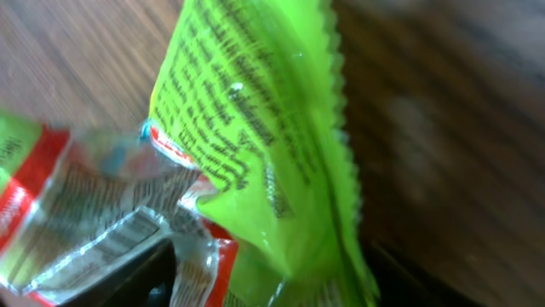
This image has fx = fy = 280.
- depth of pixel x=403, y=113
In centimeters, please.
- roughly 8.1 cm
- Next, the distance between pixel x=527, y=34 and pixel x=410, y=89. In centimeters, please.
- roughly 2.7 cm
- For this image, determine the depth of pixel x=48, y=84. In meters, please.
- roughly 0.158 m
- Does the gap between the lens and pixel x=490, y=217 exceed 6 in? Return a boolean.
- false
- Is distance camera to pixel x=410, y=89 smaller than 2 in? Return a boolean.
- false
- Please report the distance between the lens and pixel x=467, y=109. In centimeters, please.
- roughly 7.4 cm
